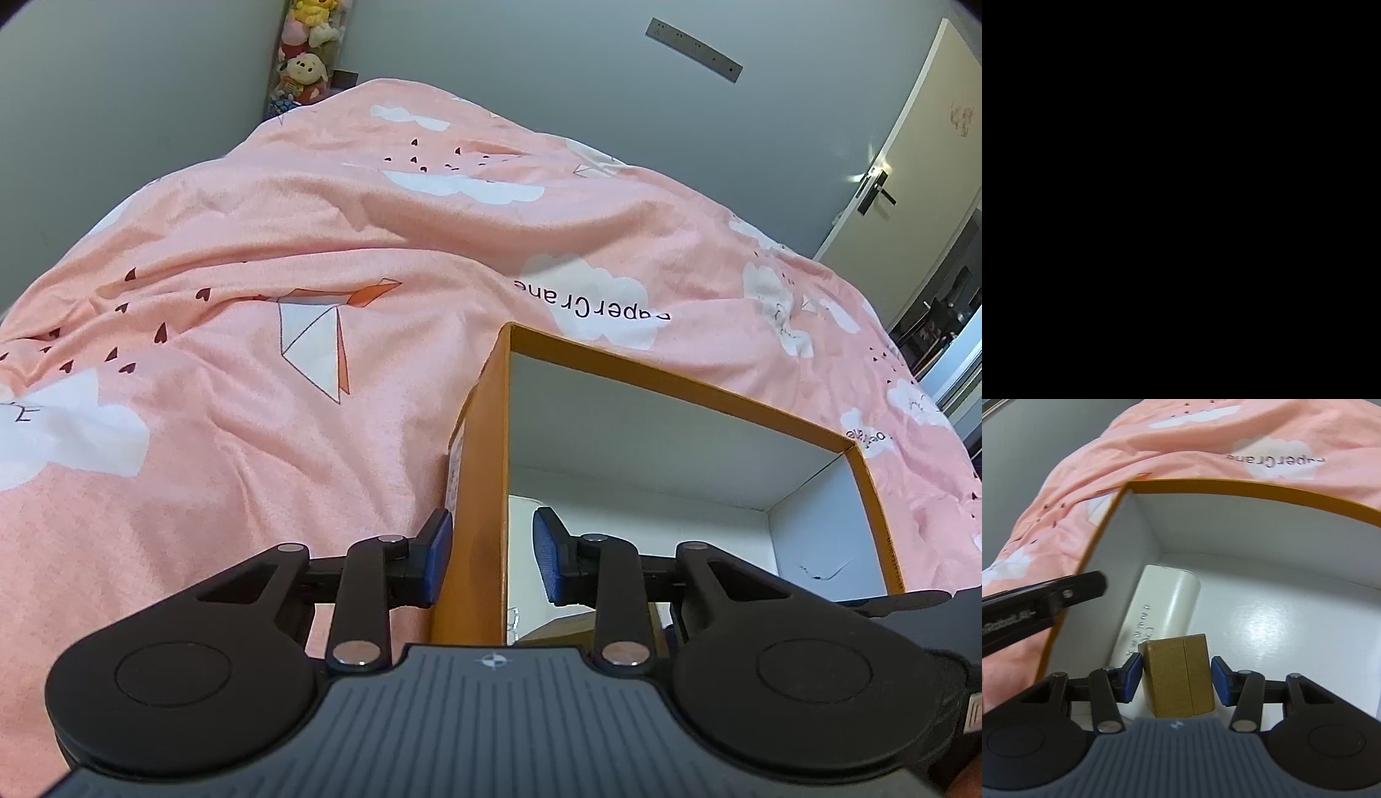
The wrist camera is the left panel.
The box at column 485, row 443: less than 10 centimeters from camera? no
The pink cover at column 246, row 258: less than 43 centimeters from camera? yes
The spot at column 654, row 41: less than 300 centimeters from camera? yes
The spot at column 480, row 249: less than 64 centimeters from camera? yes
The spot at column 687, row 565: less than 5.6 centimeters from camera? no
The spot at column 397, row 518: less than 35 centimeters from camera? yes
